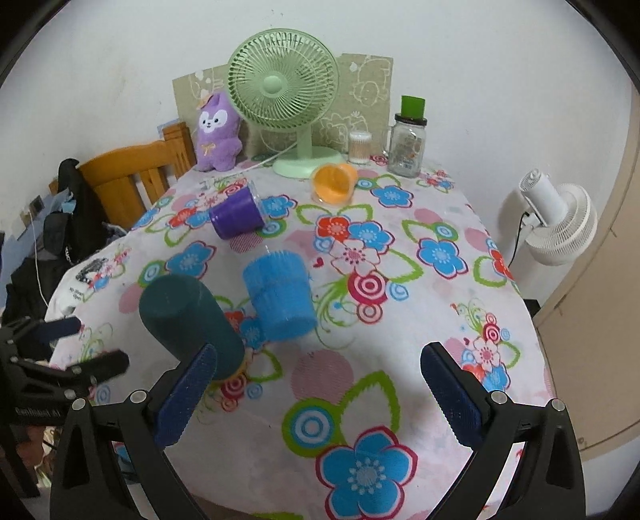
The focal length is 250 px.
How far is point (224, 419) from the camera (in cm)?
18.8
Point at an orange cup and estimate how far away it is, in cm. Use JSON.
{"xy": [332, 181], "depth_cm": 43.5}
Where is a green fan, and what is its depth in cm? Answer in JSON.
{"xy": [283, 75], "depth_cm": 31.0}
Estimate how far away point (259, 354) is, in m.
0.236
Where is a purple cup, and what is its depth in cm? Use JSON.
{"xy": [241, 213], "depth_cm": 33.3}
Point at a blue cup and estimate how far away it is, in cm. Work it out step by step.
Position in the image: (276, 280)
Opposite edges: (267, 254), (297, 336)
Size in the image = sqrt((297 - 267)^2 + (336 - 254)^2) = 87 px
True size: about 8.6 cm
Distance from the camera = focal length * true size / size in the image = 250 * 8.6 / 87 = 24.7 cm
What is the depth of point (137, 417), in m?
0.051
